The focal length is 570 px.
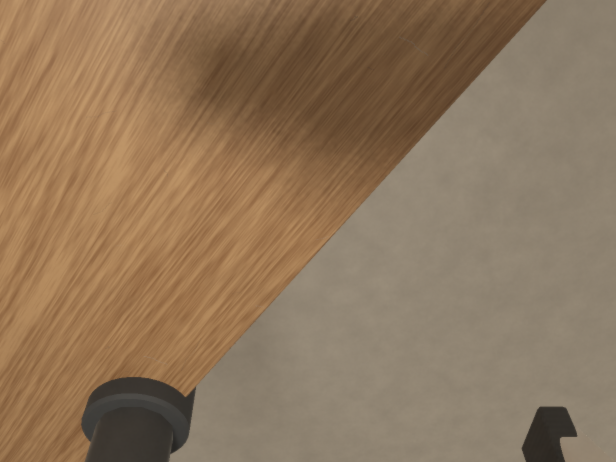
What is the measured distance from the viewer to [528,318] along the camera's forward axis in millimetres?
1661

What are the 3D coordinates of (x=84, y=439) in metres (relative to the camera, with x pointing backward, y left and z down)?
(-0.514, 0.203, 0.189)

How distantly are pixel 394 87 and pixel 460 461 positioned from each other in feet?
6.573

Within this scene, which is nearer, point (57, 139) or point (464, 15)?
point (464, 15)

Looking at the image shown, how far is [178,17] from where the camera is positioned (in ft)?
1.022

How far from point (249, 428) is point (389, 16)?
1.774 metres

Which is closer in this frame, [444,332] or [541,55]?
[541,55]

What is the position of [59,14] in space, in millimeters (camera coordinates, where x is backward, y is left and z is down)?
(-308, 135, -118)

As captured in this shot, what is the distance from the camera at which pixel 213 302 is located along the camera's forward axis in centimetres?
42.9

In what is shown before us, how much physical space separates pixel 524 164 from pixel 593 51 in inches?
11.21

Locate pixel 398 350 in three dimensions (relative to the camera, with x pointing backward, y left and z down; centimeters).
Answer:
(-171.3, -27.3, 36.0)

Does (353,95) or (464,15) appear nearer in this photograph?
(464,15)

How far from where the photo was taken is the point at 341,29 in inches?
12.56

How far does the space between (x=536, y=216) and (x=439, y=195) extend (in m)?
0.269

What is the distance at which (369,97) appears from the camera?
34.2 centimetres

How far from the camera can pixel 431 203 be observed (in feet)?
4.662

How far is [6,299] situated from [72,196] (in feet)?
0.362

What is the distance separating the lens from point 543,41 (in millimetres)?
1203

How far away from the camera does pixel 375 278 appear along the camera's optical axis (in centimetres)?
155.0

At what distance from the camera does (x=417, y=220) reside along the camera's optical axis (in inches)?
57.01

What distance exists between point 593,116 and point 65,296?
49.50 inches

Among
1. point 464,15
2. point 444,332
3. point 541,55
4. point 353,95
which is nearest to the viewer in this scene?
point 464,15

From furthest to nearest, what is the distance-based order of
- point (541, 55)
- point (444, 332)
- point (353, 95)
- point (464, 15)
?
point (444, 332) > point (541, 55) > point (353, 95) > point (464, 15)
